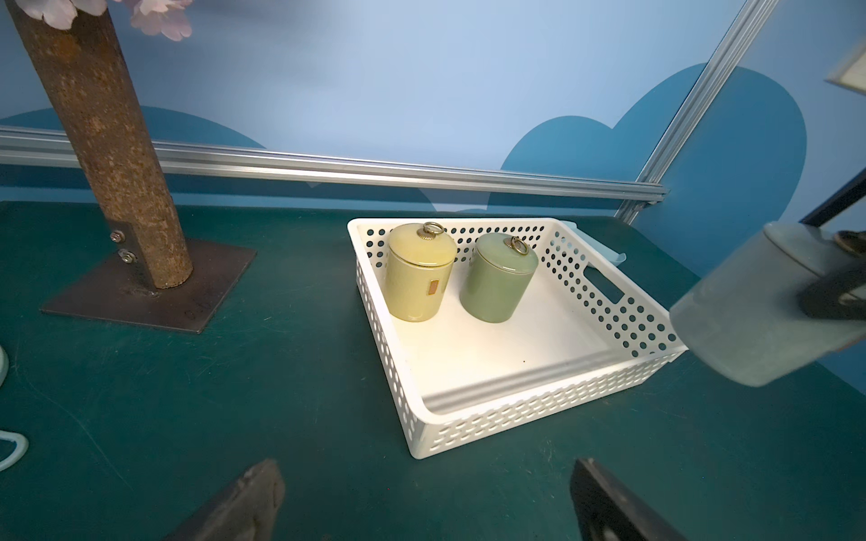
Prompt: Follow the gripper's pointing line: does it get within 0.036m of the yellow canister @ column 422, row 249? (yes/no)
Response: yes

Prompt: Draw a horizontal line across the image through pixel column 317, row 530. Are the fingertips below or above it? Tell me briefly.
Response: In the image, the fingertips are above pixel column 317, row 530.

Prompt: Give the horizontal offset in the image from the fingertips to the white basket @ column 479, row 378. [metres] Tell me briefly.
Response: Probably 0.057m to the right.

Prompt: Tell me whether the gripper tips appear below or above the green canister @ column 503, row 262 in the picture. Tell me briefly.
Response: In the picture, the gripper tips are below the green canister @ column 503, row 262.

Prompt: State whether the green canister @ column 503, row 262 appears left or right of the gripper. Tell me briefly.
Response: For the green canister @ column 503, row 262, it's right.

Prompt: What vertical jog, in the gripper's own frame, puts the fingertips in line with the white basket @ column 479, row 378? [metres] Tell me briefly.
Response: It's 0.136m down.

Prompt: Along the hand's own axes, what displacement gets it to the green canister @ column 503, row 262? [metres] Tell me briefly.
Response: Go 0.087m to the right, 0.039m down and 0.260m forward.

